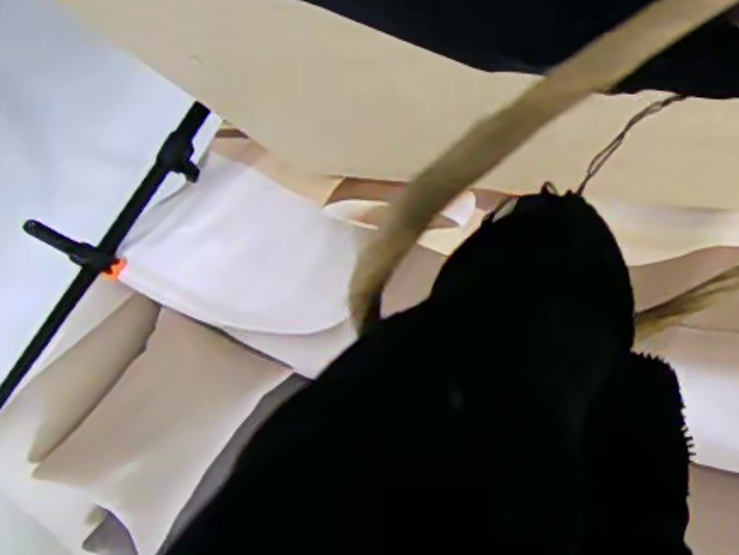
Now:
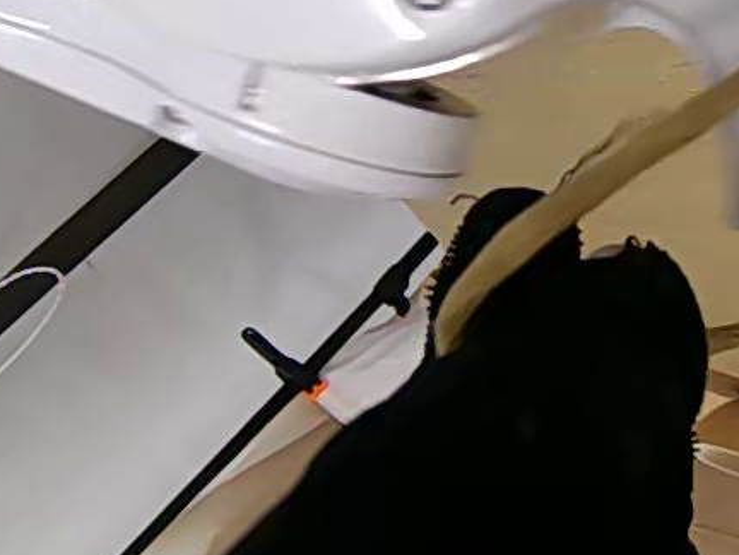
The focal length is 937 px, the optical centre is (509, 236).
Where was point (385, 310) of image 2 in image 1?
[174, 179]
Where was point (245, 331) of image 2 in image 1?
[27, 224]
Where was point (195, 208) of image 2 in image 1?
out of view
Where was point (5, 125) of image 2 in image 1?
out of view
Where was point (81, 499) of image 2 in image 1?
out of view
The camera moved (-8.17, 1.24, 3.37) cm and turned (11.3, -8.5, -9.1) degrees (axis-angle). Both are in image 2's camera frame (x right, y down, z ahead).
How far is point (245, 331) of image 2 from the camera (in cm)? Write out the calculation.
Match in image 1: (27, 224)
Lens distortion: small
Corrected for the turn = (27, 224) rotated by (-11.3, 8.5, 9.1) degrees = (181, 343)
Shift in x = 181 - 245 = -64 px
Pixels from centre = 181 - 509 = -328 px
Depth = (focal length * move right - pixels from centre * move ahead) / shift = (937 * (-8.17) - (-328) * 3.37) / (-64) = (-7655.29 - (-1105.36)) / (-64) = -6549.93 / (-64) = 102.3 cm
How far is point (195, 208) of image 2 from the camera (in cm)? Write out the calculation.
Match in image 1: out of view, so can't triangulate
Depth ≈ 102.8 cm
